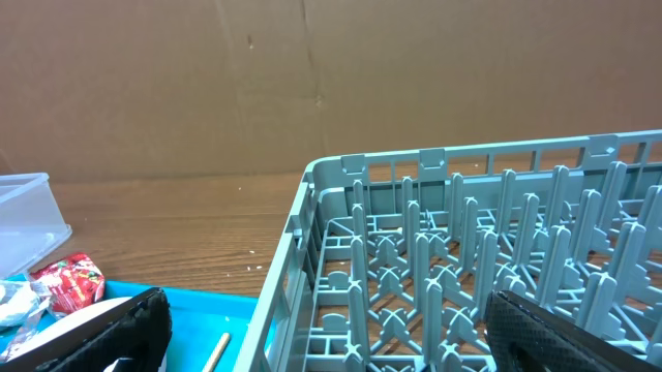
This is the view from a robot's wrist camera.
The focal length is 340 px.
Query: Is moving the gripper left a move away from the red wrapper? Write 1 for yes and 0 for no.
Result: 0
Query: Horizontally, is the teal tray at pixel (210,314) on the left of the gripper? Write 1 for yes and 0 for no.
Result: 1
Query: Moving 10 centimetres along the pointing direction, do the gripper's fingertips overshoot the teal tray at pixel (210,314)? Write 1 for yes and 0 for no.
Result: 0
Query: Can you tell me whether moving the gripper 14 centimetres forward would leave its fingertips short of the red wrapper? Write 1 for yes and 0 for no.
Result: 1
